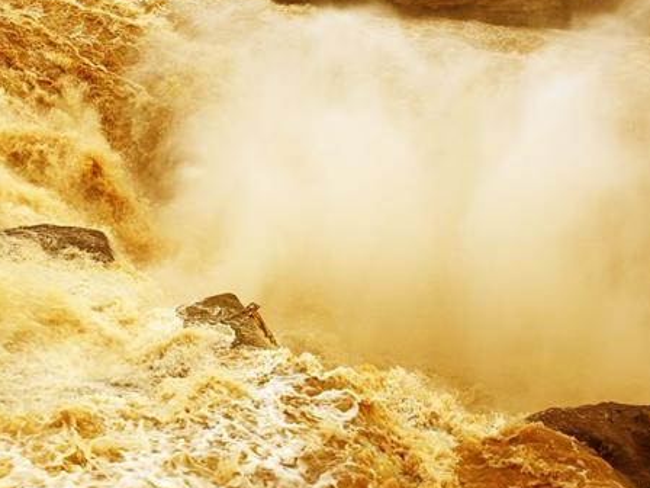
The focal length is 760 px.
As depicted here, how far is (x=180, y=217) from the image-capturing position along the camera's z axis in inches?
554

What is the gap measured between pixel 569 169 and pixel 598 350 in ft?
11.2

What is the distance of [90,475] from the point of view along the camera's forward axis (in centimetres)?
565

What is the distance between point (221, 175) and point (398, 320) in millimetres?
4607

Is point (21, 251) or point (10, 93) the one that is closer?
point (21, 251)

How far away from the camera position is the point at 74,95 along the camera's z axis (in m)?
14.9

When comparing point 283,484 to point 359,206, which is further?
point 359,206

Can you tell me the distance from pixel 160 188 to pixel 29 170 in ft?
8.57

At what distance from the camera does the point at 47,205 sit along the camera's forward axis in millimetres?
12190

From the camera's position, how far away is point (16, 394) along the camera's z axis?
6.60 meters

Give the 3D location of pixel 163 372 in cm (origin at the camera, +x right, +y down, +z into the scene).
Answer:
(-157, 125, 734)

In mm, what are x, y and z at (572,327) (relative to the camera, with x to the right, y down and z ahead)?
(3859, 1308, 12120)

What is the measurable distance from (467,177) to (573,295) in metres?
2.97

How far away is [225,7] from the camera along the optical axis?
18752 millimetres

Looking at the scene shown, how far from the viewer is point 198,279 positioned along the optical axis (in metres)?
12.7

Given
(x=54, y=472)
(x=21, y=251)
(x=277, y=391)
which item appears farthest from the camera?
(x=21, y=251)

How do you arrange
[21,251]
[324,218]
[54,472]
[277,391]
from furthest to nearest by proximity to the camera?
[324,218], [21,251], [277,391], [54,472]

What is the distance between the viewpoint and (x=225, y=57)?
655 inches

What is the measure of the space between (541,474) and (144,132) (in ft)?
36.2

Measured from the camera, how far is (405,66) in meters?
16.4

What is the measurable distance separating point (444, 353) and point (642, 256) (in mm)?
3820

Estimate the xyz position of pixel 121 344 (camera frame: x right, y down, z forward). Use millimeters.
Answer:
(-2150, 1063, 7943)

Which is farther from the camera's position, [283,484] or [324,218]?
[324,218]
